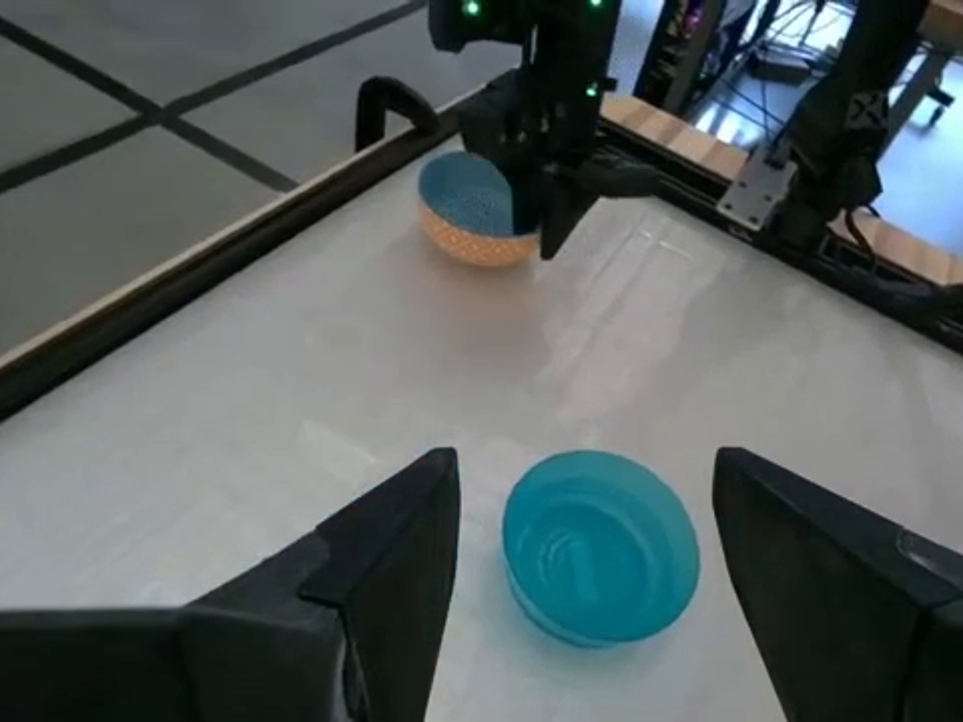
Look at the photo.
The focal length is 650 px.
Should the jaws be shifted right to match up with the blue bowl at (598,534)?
Yes.
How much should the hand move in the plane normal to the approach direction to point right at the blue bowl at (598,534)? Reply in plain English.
To line the gripper up with the blue bowl at (598,534) in its own frame, it should move 3.5 centimeters right and 19.4 centimeters down.
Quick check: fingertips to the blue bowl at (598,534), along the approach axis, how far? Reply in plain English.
The blue bowl at (598,534) lies ahead of the gripper tips, along the gripper axis, by 26.8 centimeters.
